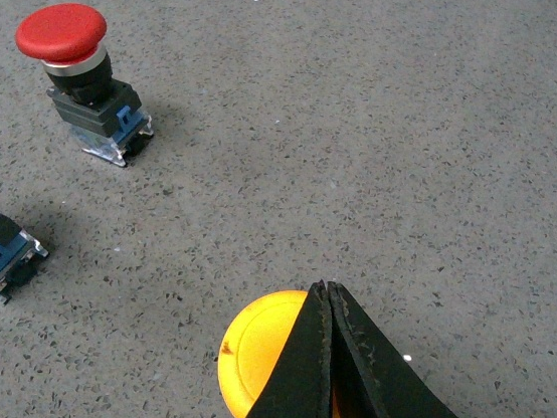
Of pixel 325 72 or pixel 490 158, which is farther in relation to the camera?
pixel 325 72

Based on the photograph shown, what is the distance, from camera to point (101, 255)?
197 mm

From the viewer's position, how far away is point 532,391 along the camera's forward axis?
16.4cm

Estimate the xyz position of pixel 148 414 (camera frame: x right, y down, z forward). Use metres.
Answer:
(-0.052, 0.082, 0.159)

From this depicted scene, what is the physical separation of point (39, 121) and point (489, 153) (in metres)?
0.28

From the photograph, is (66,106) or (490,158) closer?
(66,106)

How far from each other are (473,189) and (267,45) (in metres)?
0.17

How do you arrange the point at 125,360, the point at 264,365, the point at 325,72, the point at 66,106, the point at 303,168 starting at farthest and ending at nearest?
the point at 325,72, the point at 303,168, the point at 66,106, the point at 125,360, the point at 264,365

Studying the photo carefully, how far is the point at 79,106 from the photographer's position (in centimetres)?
19.5

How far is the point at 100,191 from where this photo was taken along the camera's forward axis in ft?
0.71

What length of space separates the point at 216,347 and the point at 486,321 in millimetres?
121

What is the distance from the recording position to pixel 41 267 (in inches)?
7.58

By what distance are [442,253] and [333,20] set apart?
20.4cm

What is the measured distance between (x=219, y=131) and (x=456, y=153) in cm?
14.2

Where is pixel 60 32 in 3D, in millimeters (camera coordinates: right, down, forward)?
(-94, -76, 170)

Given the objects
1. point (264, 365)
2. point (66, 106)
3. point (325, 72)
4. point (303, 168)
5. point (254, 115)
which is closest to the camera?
point (264, 365)

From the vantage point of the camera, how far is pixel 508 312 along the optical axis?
0.18 metres

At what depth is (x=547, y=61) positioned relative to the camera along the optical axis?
0.28 metres

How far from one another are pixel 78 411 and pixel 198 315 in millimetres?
59

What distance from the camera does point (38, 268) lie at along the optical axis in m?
0.19

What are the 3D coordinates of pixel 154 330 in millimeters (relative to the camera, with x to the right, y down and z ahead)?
(-55, 54, 177)

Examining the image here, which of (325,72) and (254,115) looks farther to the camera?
(325,72)

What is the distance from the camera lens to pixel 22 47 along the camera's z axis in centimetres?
16.5
